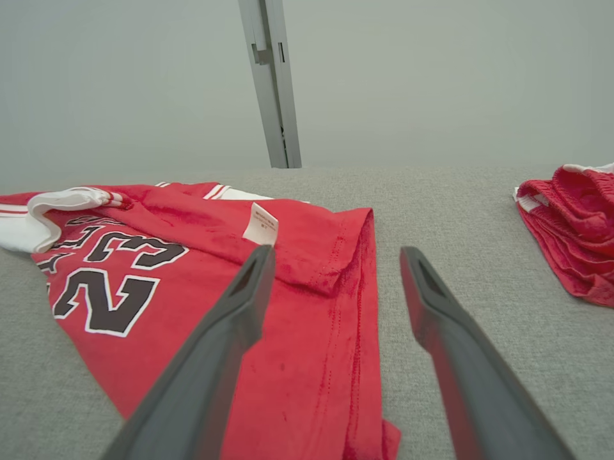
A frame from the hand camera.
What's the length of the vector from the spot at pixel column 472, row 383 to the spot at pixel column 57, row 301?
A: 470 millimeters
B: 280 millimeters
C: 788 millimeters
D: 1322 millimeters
B
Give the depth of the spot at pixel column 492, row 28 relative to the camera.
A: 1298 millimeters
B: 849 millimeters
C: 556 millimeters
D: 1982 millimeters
C
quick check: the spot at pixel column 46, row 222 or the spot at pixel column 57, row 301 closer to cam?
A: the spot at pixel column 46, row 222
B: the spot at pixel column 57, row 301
B
